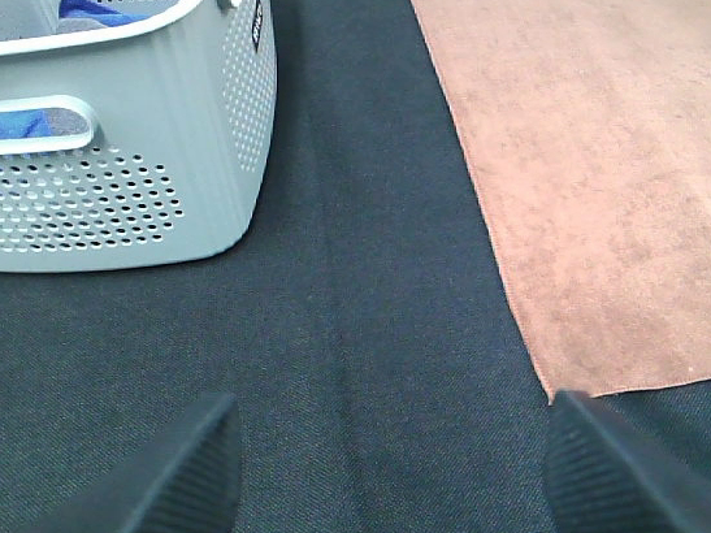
(1) If we only count the gripper's forward direction, how far is the basket at x=122, y=156 from the fingertips, in centimetres? Round it. Just the number.
Solution: 28
(2) so is the basket at x=122, y=156 left of the tool tip or what
(yes/no)
Solution: Yes.
